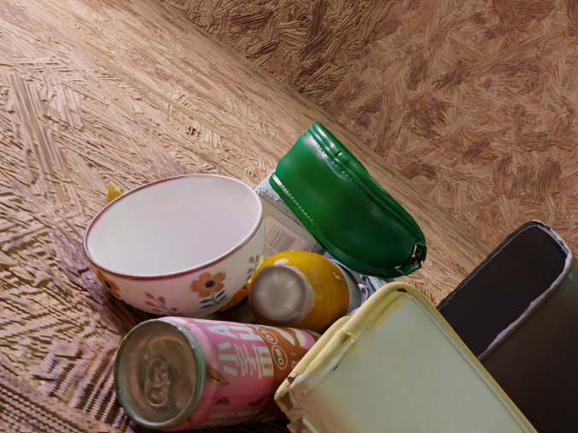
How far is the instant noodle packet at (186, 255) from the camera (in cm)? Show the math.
Opposite edges: (86, 243), (264, 243)
True size ≈ 13.8 cm
Apparent size = 264 - 86 = 178 px
Focal length ≈ 780 px
Distance = focal length × true size / apparent size = 780 × 13.8 / 178 = 60.5 cm
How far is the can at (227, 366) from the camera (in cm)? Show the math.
Opposite edges: (114, 359), (288, 374)
True size ≈ 10.0 cm
Apparent size = √((288 - 114)² + (374 - 359)²) = 175 px
Distance = focal length × true size / apparent size = 780 × 10.0 / 175 = 44.6 cm
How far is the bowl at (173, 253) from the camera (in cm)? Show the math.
Opposite edges: (83, 244), (264, 244)
True size ≈ 11.8 cm
Apparent size = 264 - 83 = 181 px
Distance = focal length × true size / apparent size = 780 × 11.8 / 181 = 50.9 cm
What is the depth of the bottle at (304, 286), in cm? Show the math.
Opposite edges: (249, 292), (360, 292)
True size ≈ 8.4 cm
Apparent size = 360 - 249 = 111 px
Distance = focal length × true size / apparent size = 780 × 8.4 / 111 = 59.0 cm
